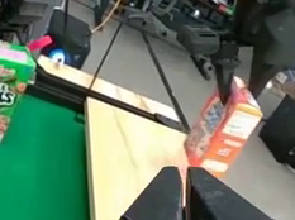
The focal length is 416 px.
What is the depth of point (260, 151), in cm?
341.8
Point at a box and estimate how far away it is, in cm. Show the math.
Location: (221, 132)
Edges: (201, 114), (246, 142)
Span in pixels = √((246 − 201)² + (142 − 114)²) = 53 px
True span ≈ 7.3 cm
Depth = focal length × true span / span in pixels = 416 × 7.3 / 53 = 57.3 cm
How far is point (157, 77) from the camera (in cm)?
382.0
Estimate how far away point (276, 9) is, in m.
0.451
